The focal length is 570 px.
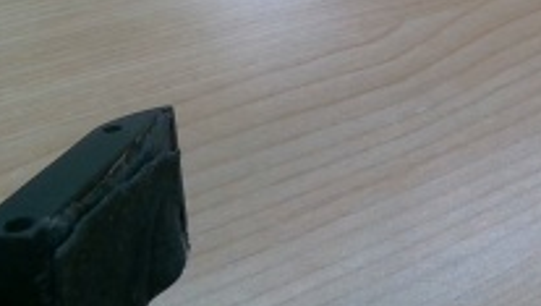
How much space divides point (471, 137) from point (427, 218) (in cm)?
3.0

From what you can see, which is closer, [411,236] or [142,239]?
[142,239]

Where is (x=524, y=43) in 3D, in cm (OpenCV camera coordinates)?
(8.4, -3.6, 17.5)

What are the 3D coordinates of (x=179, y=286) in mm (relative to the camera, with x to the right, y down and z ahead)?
(-21, 32, 142)

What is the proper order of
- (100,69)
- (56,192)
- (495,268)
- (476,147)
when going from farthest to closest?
(100,69)
(476,147)
(495,268)
(56,192)

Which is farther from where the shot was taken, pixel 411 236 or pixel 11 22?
pixel 11 22

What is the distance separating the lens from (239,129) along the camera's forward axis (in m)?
0.167

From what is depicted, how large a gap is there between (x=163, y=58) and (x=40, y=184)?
0.369 ft

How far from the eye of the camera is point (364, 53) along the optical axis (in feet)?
0.587

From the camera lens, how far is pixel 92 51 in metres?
0.188

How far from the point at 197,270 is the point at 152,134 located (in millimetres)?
62

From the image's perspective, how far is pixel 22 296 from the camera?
2.73 inches

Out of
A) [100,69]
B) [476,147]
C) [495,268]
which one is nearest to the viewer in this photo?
[495,268]

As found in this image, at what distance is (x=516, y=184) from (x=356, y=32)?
7.2 cm

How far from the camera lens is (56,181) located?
3.02 inches

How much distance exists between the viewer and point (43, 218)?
6.9 cm

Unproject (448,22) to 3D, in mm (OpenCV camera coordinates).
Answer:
(60, -44, 184)

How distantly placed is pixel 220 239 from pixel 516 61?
10.7cm

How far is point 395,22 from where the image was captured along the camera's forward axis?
0.186 meters

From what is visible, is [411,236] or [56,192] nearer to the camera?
[56,192]

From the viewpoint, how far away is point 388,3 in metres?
0.191

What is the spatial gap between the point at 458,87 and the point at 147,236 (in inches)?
4.52

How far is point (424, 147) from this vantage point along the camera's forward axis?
15.7 cm
